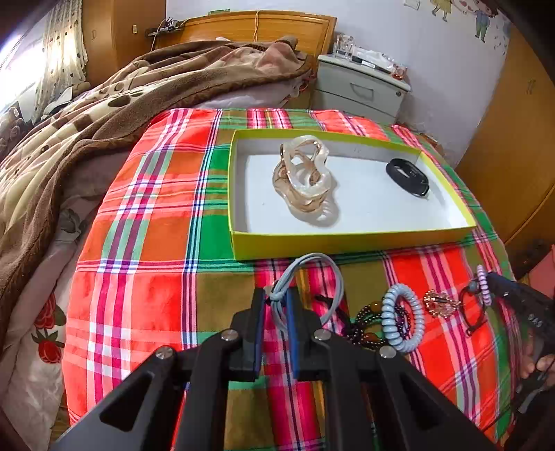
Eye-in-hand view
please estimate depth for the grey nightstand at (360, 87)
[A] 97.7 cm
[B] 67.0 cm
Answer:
[B]
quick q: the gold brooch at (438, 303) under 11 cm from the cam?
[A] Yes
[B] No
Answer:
[B]
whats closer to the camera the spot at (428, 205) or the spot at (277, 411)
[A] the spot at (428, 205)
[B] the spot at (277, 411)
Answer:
[B]
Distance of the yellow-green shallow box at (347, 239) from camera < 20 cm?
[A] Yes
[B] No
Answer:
[A]
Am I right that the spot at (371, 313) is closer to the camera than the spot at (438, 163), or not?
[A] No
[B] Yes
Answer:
[B]
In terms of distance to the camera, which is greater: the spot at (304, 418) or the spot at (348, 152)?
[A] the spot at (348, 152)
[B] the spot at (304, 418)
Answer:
[A]
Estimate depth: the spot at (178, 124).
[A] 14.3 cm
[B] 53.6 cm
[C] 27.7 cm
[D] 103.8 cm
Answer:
[C]
